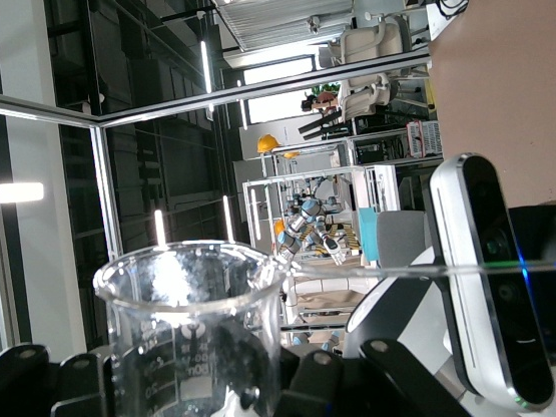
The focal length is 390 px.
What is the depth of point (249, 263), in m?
0.121
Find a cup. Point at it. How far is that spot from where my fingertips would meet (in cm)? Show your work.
Where the fingertips would meet: pixel (212, 319), depth ≈ 16.4 cm
Cup: pixel (193, 306), depth ≈ 8.9 cm
Ahead = object depth − fingertip depth = 8.9 − 16.4 = -7.5 cm
Right of the fingertips ≈ 0.1 cm
Down from the fingertips ≈ -3.0 cm
Distance = √(ahead² + right² + down²) = √((-7.5)² + 0.1² + (-3.0)²) = 8.1 cm
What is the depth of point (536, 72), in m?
0.649
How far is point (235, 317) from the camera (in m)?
0.092
